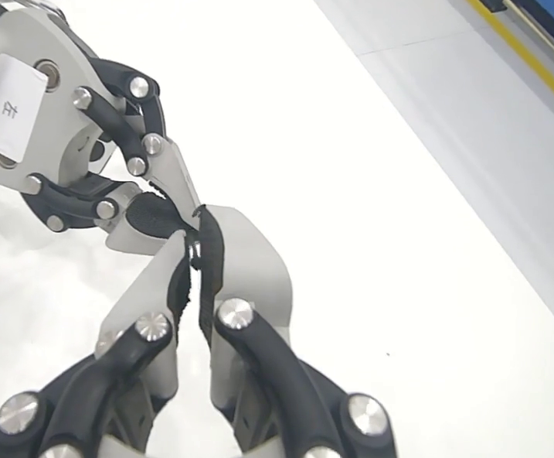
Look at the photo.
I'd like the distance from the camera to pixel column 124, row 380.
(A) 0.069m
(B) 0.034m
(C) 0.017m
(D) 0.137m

A

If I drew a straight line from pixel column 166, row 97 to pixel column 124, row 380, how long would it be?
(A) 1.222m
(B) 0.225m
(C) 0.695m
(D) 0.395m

D

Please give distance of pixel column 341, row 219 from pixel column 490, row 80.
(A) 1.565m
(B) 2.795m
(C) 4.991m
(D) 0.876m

A

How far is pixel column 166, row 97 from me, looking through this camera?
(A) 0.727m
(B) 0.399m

B

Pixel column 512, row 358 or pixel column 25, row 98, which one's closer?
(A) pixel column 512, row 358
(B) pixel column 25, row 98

B

